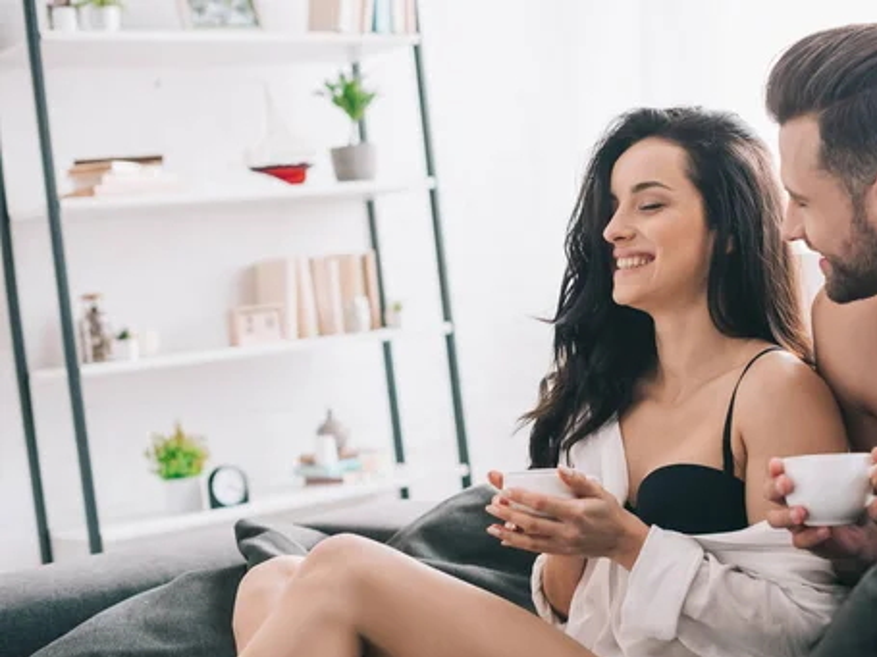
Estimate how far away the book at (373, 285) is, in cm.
437.1
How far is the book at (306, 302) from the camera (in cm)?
426.6
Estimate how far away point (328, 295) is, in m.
4.297
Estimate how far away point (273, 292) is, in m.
4.246
